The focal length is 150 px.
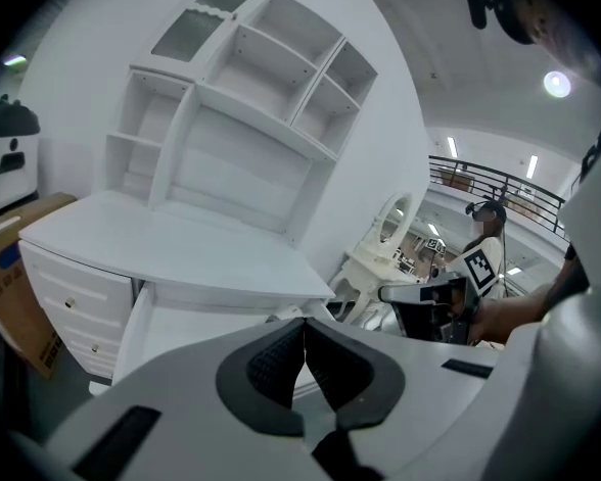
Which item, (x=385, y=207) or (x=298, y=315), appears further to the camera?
(x=385, y=207)

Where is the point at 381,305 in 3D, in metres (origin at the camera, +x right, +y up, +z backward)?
(0.863, -0.697, -1.457)

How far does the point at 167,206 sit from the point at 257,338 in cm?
77.6

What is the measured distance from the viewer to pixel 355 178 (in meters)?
1.07

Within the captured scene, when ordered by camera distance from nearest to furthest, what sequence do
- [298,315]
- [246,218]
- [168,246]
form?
1. [168,246]
2. [298,315]
3. [246,218]

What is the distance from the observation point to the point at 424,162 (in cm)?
142.6

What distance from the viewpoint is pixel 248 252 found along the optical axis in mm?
567

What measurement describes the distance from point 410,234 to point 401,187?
454.1cm

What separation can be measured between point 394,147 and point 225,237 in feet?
4.82

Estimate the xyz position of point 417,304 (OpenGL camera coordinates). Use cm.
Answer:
(15.5, -8.5, -16.7)

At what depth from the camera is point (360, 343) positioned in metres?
0.06

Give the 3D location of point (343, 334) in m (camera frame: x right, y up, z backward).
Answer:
(0.025, -0.053, -0.078)

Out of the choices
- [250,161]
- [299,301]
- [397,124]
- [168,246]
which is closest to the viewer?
[168,246]

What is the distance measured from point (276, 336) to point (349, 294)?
67.02 inches

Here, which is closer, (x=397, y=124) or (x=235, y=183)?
(x=235, y=183)

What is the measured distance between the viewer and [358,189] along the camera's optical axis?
1132mm

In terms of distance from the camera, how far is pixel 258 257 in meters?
0.56

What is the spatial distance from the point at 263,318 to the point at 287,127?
2.388ft

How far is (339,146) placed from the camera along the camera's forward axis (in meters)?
0.69

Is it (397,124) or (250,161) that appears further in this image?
(397,124)

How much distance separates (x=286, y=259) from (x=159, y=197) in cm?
61.8

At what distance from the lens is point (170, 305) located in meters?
0.33

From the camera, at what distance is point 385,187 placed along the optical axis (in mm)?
1272
